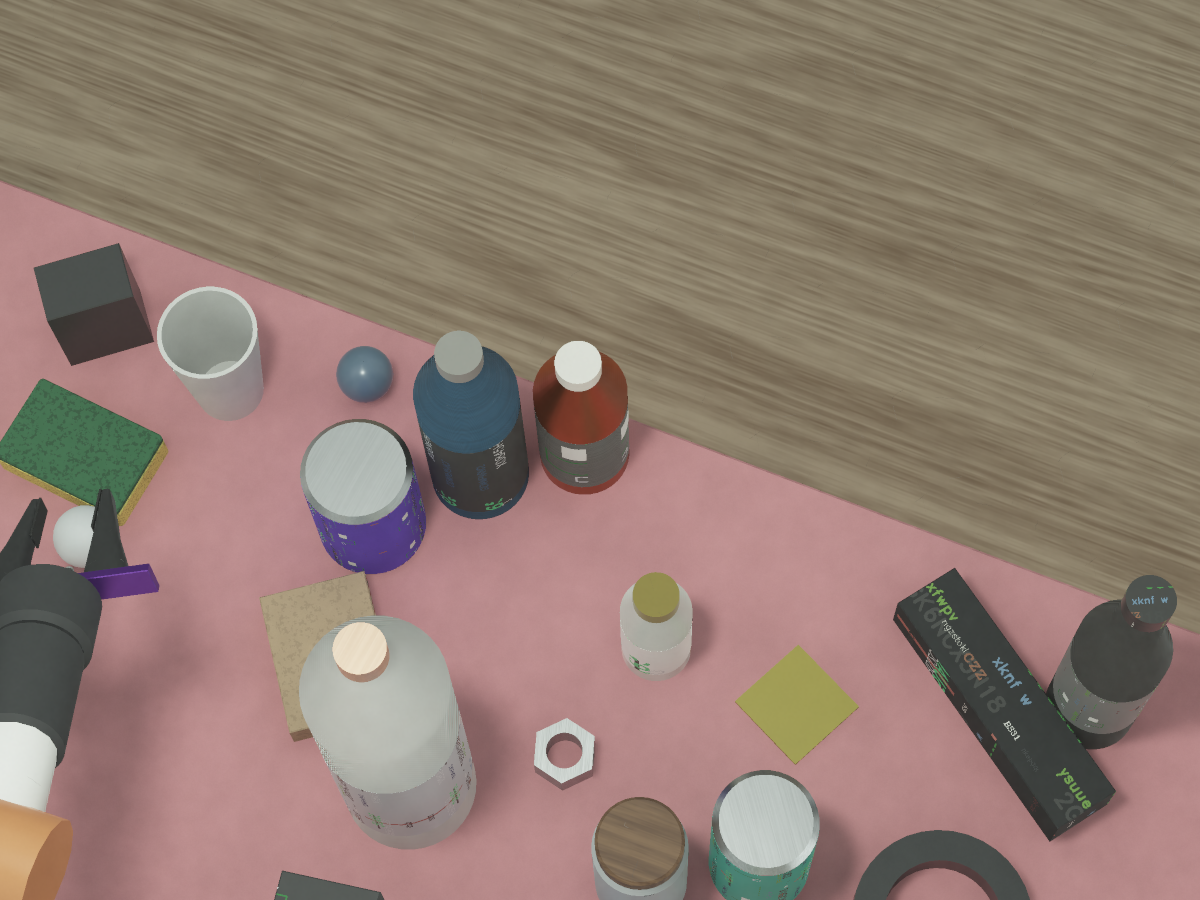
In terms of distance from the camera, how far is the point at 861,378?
8.921 feet

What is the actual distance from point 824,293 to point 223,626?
1.159 meters

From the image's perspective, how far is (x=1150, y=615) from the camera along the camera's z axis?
1.498 m

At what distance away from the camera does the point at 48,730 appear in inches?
53.00

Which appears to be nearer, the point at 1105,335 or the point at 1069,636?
the point at 1069,636

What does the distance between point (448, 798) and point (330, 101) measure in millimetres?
1392

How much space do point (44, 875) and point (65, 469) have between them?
0.517 m

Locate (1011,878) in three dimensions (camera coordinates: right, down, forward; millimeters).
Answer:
(265, 276, 1652)

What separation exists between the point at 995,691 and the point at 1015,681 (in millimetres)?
15

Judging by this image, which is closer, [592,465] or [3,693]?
[3,693]

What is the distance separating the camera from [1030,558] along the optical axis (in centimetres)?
264.2

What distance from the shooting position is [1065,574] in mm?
2635

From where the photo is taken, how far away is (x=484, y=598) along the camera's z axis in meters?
1.753

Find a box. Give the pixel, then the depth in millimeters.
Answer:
(93, 304), 1753 millimeters

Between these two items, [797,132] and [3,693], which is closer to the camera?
[3,693]

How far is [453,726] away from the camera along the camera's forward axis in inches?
60.30

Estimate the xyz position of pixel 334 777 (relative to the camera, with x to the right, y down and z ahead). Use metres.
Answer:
(-0.163, 0.201, 1.578)

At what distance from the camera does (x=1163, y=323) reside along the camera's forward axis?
107.67 inches
